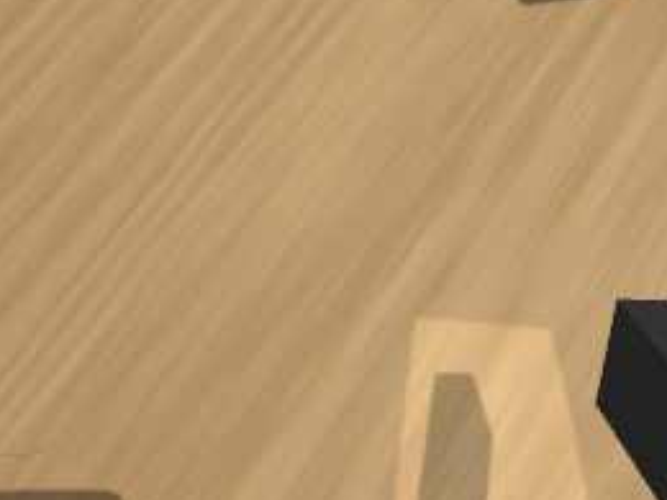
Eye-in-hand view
(1) Where along the depth axis is the spot at <175, 424>, counting from the camera? No need to be exact.
Solution: 17 cm
(2) From this vantage point, how far off is the spot at <6, 360>? No need to be exact.
Solution: 17 cm
(3) how far apart the spot at <175, 424> and the spot at <47, 11>
No need to be exact.
Solution: 11 cm
(4) What's the camera depth reading for the spot at <165, 75>? No need to be exact.
Solution: 19 cm
(5) How far is the spot at <6, 360> to the spot at <160, 311>? No need to be exact.
Solution: 4 cm
(6) Find the depth of the spot at <160, 311>. No need to be exact.
Solution: 17 cm
(7) From the camera's point of view, is the spot at <288, 373> more than 10 cm away? Yes or no?
Solution: yes
(8) How far back from the lens is the spot at <126, 419>? No need to be exact.
Solution: 17 cm
